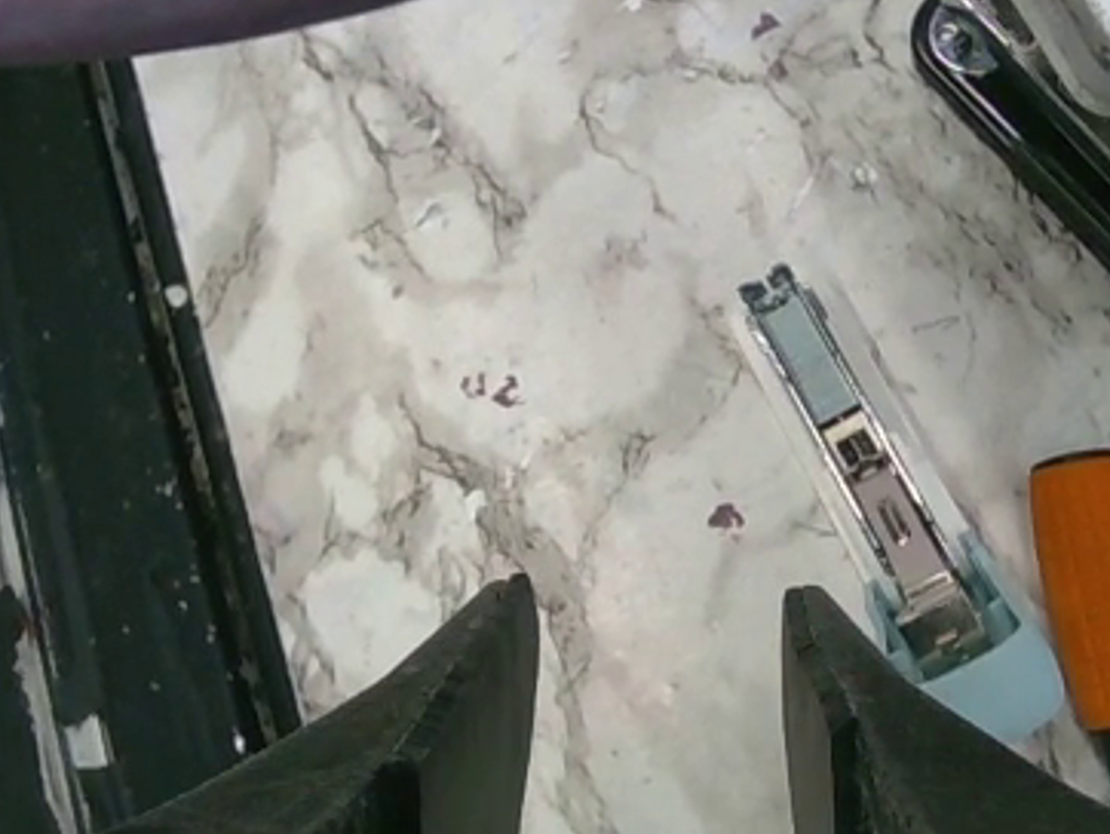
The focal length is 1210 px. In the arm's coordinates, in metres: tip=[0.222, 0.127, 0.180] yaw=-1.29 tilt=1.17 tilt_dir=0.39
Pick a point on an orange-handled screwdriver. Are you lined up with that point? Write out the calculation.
Orange-handled screwdriver: pixel (1090, 519)
Spot straight below the gripper: (859, 716)
Error right in the picture ≈ 0.059 m
Error up in the picture ≈ 0.040 m
Picture right, in the arm's axes = (cos(yaw), sin(yaw)) = (cos(-1.29), sin(-1.29)) = (0.277, -0.961)
Picture up, in the arm's axes = (-sin(yaw), cos(yaw)) = (0.961, 0.277)
Move = error right · picture right + error up · picture up = 0.059 · (0.277, -0.961) + 0.040 · (0.961, 0.277) = (0.055, -0.046) m
New position = tip + move = (0.222, 0.127) + (0.055, -0.046) = (0.277, 0.081) m
Length of the move = √(0.055² + (-0.046)²) = 0.072 m
Lined up (within 0.02 m)? 0.072 ≥ 0.02, so no
